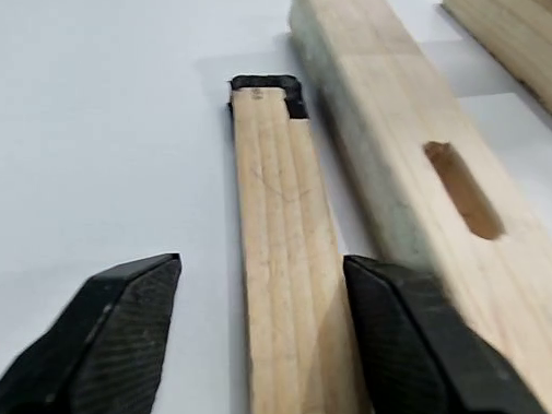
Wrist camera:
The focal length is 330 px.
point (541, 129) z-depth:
149 millimetres
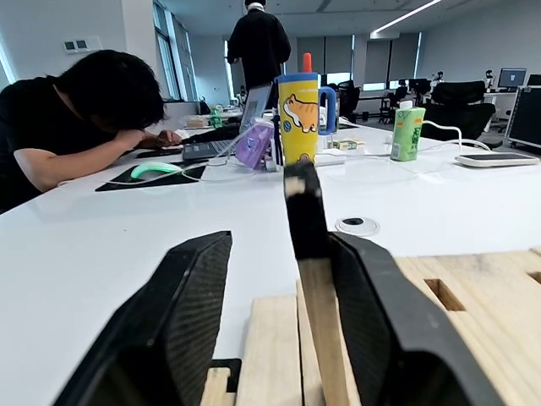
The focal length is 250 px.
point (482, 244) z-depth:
294 millimetres
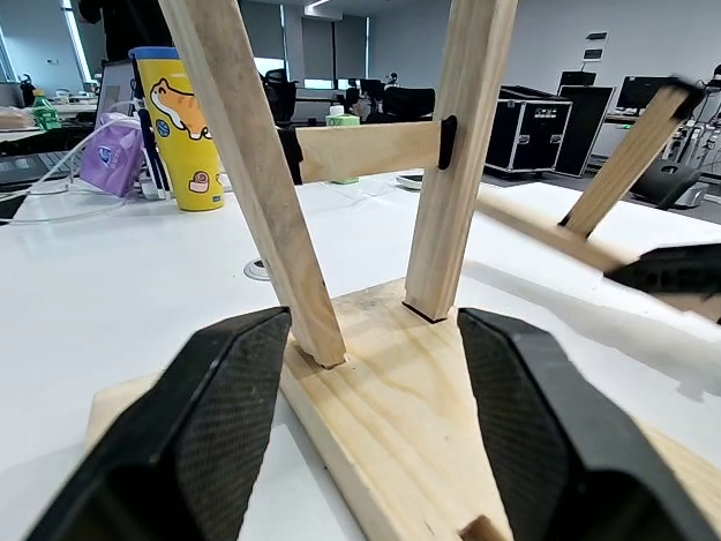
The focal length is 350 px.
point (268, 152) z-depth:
151 millimetres
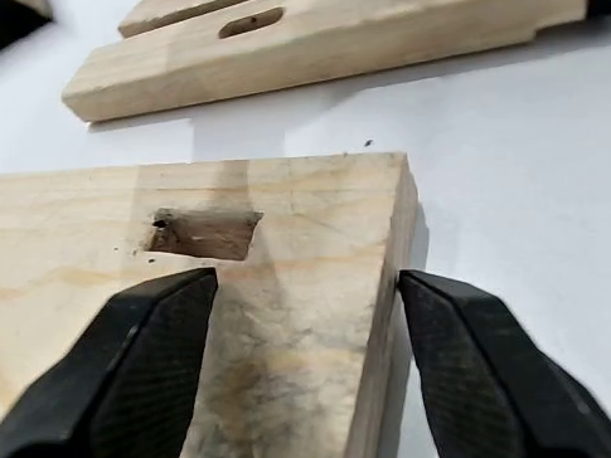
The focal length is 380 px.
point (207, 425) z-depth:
84 millimetres
